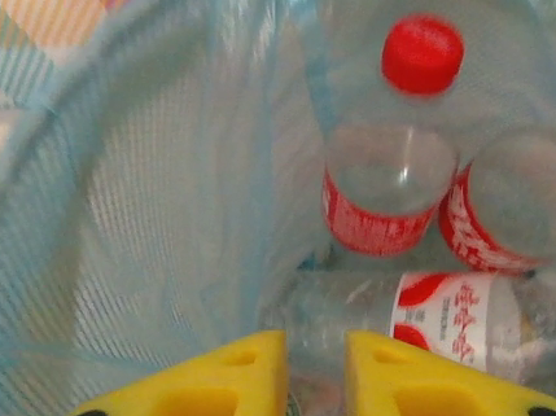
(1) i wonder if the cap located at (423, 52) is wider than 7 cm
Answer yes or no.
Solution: no
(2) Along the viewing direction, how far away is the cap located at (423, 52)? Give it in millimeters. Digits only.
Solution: 187
